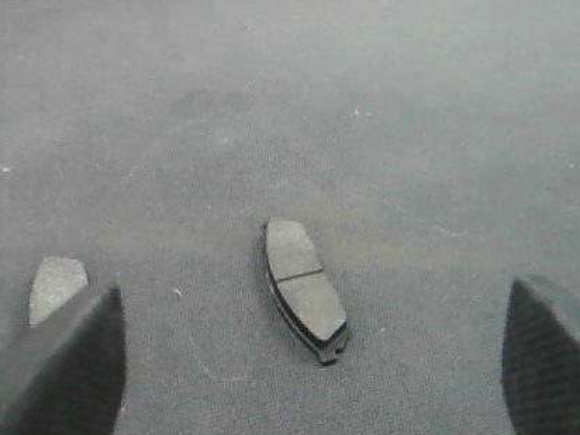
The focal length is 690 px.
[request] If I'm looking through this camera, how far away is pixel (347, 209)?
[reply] 498 mm.
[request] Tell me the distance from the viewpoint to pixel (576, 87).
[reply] 637 mm.
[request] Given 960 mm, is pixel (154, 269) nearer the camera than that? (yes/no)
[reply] Yes.
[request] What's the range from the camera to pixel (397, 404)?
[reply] 390 mm.
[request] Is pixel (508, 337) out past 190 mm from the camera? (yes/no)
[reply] No.
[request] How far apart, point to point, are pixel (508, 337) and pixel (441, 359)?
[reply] 296 mm.
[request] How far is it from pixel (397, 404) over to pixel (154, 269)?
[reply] 170 mm.
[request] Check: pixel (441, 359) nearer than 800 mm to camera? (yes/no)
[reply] Yes.
